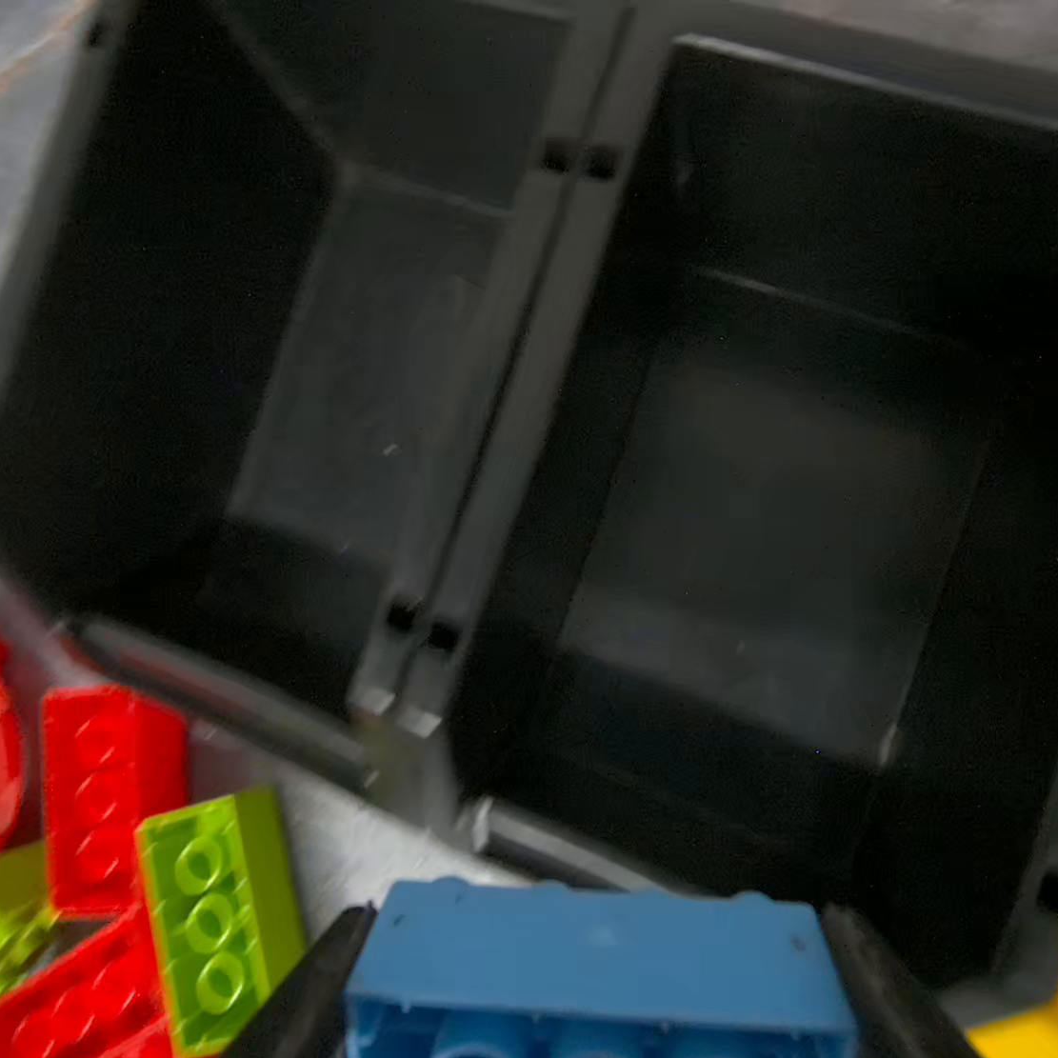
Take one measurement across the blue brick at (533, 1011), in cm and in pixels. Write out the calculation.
Physical span ≈ 5.8 cm
Edges: (348, 1011), (850, 1011)
Span in pixels = 850 - 348 = 502 px
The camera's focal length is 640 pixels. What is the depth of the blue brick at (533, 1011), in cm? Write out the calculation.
Distance from the camera = focal length · physical span / span in pixels = 640 · 5.8 / 502 = 7.4 cm
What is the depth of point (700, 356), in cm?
19.2
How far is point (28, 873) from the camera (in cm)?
20.3
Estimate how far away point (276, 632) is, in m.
0.208
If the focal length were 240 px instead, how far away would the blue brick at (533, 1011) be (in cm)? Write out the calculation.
Distance from the camera = focal length · physical span / span in pixels = 240 · 5.8 / 502 = 2.8 cm
